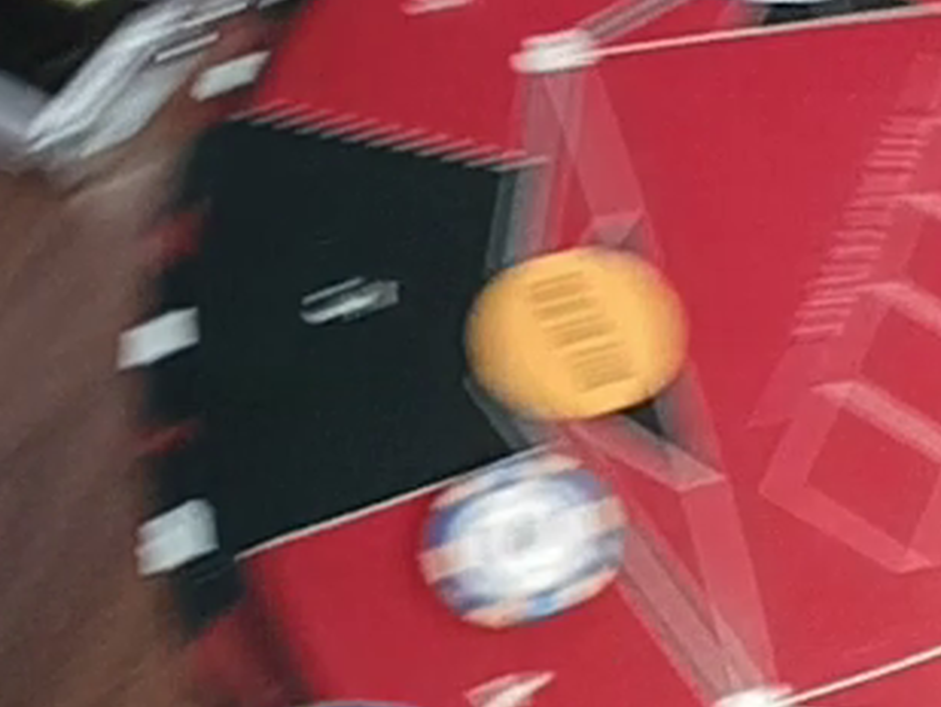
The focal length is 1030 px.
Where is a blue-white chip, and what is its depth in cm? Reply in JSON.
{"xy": [525, 540], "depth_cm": 23.9}
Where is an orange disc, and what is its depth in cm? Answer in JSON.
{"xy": [574, 330], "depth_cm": 27.0}
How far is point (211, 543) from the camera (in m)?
0.256
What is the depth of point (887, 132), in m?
0.295
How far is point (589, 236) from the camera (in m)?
0.287
